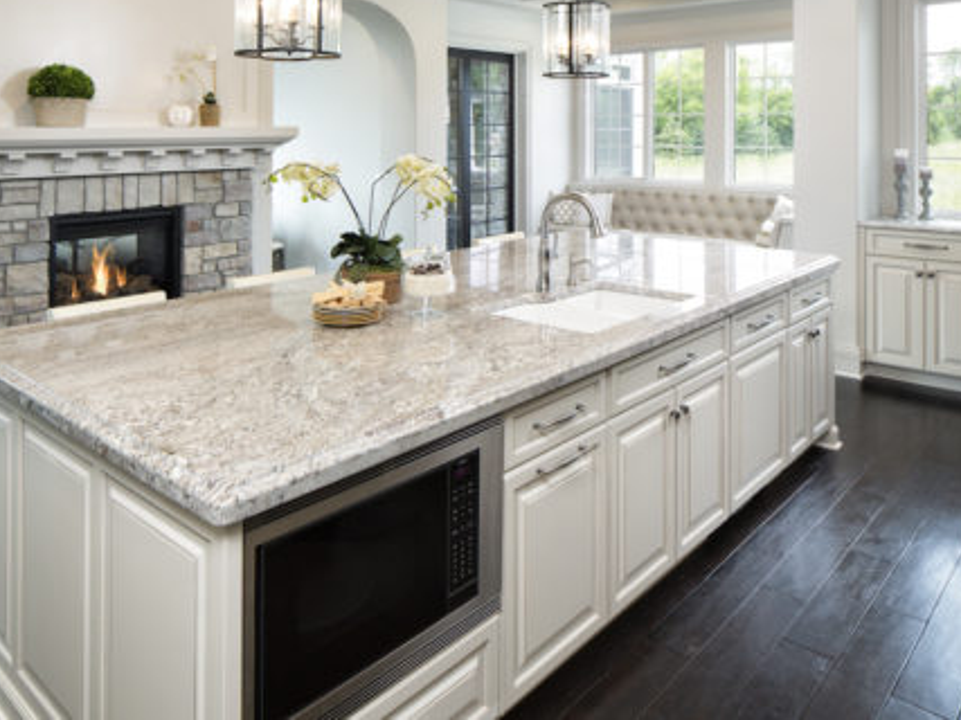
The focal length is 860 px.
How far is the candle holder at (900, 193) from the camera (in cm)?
513.7
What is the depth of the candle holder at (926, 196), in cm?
511.7
